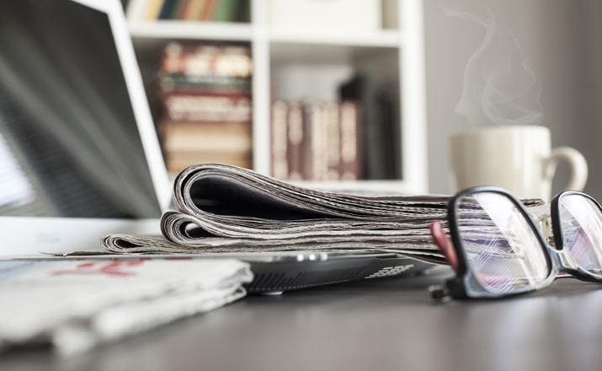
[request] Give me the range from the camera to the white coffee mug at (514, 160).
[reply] ~32.8 inches
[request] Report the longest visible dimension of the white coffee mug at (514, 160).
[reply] ~4.6 inches
